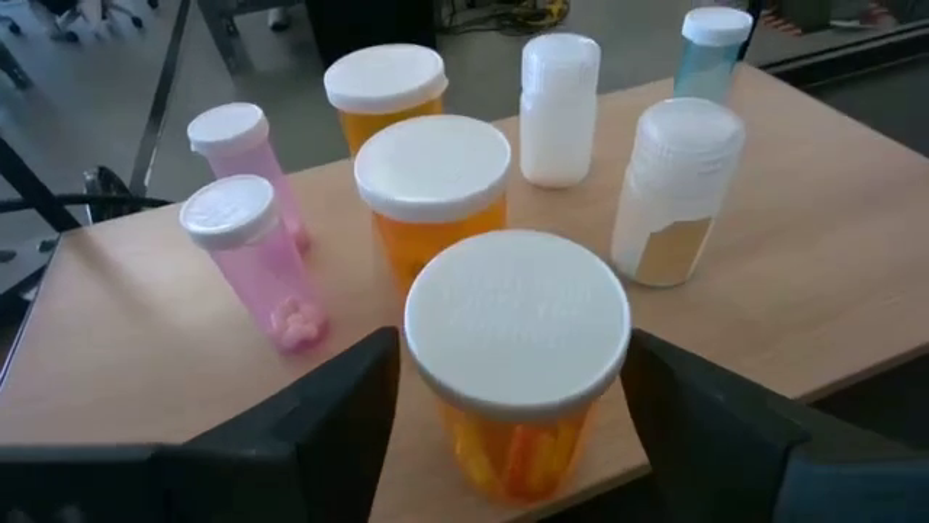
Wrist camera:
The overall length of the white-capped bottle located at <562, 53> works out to 7 cm.
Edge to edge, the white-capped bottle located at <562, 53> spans 3 cm.
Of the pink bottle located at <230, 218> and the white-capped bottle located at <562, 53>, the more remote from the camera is the white-capped bottle.
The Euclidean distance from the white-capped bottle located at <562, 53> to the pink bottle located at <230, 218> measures 14 cm.
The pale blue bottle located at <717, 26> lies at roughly 20 cm from the camera.
